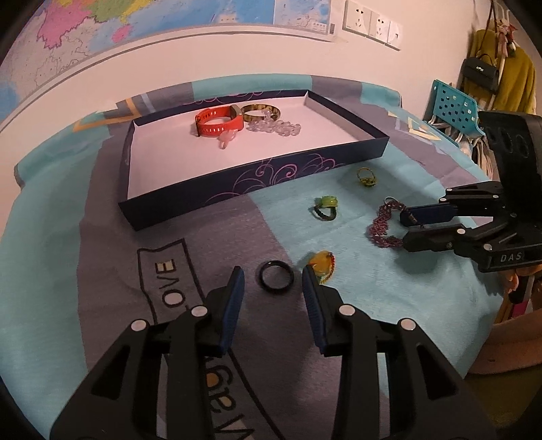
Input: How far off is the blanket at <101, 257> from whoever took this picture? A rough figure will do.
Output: Estimated at 0.12 m.
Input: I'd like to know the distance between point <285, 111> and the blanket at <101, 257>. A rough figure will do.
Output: Around 0.32 m, point to point.
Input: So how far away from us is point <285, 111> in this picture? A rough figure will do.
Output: 0.31 m.
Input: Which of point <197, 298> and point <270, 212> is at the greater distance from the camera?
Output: I think point <270, 212>.
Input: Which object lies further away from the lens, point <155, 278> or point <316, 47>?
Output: Probably point <316, 47>.
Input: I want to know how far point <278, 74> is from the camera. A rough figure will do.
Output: Maybe 0.35 m.
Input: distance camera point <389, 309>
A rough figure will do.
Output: Roughly 0.12 m.
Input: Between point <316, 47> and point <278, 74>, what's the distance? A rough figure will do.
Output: That's roughly 0.12 m.
